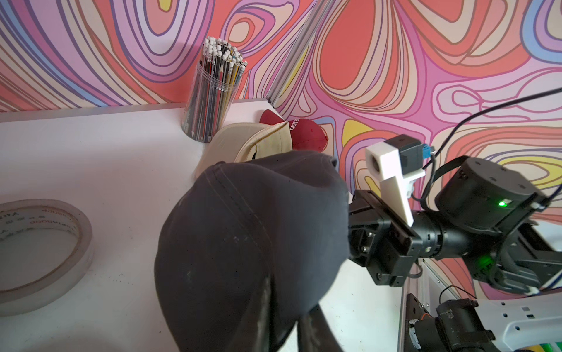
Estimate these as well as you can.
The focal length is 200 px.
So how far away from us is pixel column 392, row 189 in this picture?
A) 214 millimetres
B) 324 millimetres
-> A) 214 millimetres
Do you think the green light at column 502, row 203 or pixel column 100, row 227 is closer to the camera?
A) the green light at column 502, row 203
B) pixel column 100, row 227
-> A) the green light at column 502, row 203
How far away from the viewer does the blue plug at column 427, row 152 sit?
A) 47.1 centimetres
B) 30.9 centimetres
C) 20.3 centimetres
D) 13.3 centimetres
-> C) 20.3 centimetres
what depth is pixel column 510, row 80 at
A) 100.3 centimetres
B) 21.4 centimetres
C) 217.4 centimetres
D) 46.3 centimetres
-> D) 46.3 centimetres
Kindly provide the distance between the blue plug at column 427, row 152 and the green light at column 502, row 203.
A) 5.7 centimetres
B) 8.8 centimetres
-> B) 8.8 centimetres
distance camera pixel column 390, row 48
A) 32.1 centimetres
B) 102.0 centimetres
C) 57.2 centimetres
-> C) 57.2 centimetres
